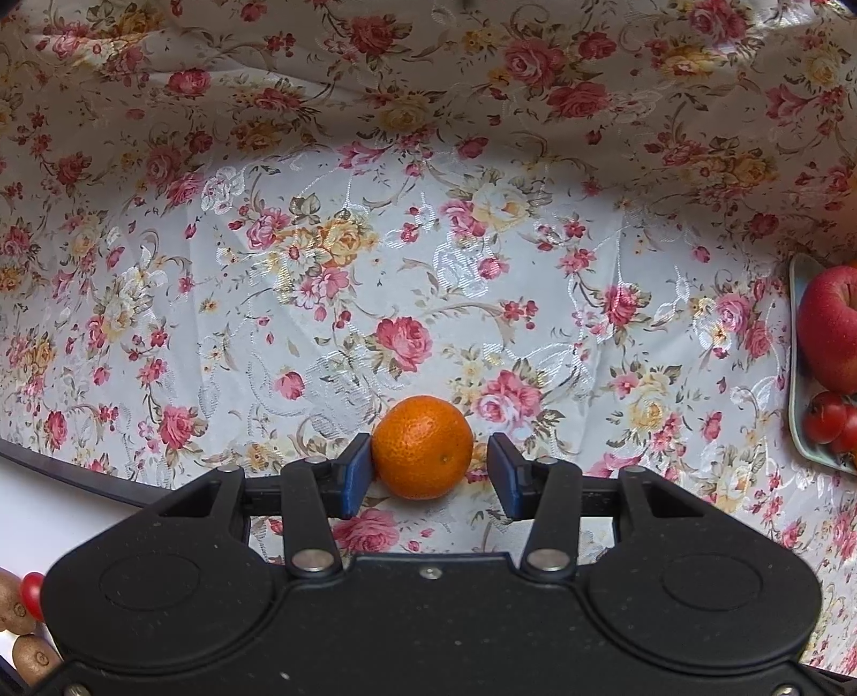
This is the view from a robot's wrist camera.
Q: Scanning sideways across the image, starting from which edge, right or left, would the floral cloth at (272, 221) turn up sooner?
A: Left
Q: For someone looking through this camera's viewfinder, is the floral cloth at (272, 221) on their left or right?
A: Left
